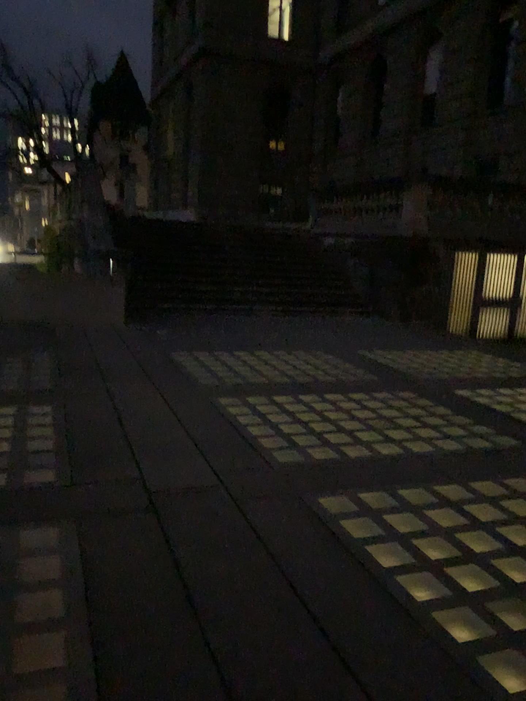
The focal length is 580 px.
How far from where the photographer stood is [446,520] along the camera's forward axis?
3143 mm

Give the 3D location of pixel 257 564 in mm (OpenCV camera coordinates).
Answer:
(-20, 995, 2605)

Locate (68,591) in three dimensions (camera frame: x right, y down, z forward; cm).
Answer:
(-77, 99, 232)

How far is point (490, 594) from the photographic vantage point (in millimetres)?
2484

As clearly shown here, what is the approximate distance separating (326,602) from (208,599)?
18.9 inches

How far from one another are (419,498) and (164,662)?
1915mm

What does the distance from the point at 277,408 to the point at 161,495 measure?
186 cm

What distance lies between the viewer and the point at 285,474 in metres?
3.65

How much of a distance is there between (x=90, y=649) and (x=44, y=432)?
2.31 meters

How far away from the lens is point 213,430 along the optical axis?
4371mm

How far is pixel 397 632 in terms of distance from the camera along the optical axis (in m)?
2.22

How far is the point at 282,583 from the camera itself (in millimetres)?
2471

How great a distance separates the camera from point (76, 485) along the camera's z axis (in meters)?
3.30

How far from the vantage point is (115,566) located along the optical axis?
2510 millimetres

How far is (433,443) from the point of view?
4.32m

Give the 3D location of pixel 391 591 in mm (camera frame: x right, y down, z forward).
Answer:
(553, 1059, 2469)

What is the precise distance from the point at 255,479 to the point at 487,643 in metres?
1.64
